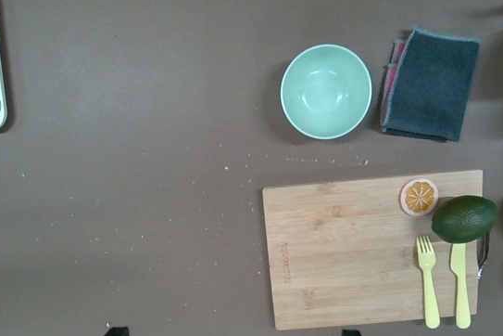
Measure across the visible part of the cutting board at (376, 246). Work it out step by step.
Actual size ≈ 23.4 cm
Edge pixels: (371, 179), (383, 322)
Size in the image = √((383 − 371)² + (322 − 179)²) = 144 px
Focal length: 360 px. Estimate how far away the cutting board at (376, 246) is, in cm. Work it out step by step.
Distance from the camera = focal length × actual size / size in the image = 360 × 23.4 / 144 = 58.5 cm
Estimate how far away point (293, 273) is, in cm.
56.5
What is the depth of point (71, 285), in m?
0.594
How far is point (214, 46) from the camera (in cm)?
50.9
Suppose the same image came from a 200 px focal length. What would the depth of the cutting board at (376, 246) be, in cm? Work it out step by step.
Distance from the camera = focal length × actual size / size in the image = 200 × 23.4 / 144 = 32.5 cm
